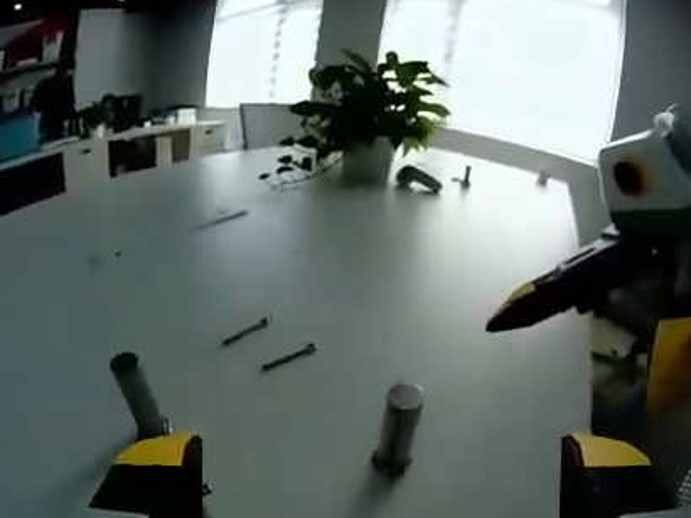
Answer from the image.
Need depth of the spot at [629, 309] from the camera. No need to be exact.

101 centimetres

Need depth of the thick pin @ [396, 426] from the camera. No need to be exact.

17 centimetres

Need depth of the spot at [417, 118] from the camera. No need to be exact.

90 centimetres

Need depth of the spot at [312, 221] from the camera. No need to be exact.

60 centimetres

Need depth of the spot at [476, 140] from the camera. No need to be exact.

229 centimetres

